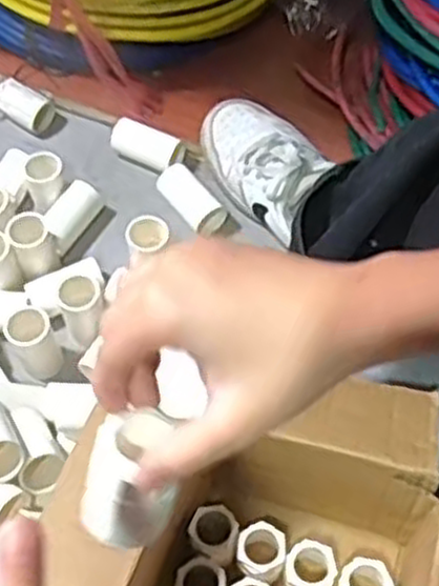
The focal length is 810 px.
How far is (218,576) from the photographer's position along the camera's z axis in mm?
562

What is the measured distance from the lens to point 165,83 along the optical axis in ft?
2.780

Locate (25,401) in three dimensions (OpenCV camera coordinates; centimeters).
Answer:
(-15.7, 8.8, 65.1)

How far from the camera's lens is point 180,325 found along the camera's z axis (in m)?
0.282

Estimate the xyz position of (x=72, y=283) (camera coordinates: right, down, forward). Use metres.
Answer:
(-0.124, -0.008, 0.684)

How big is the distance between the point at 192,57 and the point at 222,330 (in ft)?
2.015

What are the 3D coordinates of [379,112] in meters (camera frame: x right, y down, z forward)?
(0.151, -0.170, 0.770)

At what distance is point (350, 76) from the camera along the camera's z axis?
2.592ft

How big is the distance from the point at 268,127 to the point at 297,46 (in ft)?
0.361

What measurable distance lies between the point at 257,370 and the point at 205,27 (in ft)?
1.953

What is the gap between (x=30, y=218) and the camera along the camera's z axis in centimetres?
70.8

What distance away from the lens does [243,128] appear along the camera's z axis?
757 millimetres

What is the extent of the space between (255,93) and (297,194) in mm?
193

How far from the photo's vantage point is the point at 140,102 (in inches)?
31.79

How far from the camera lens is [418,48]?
24.99 inches

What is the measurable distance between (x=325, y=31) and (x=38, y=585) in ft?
2.315

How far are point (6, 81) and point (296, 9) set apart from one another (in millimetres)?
294

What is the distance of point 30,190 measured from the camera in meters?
0.757
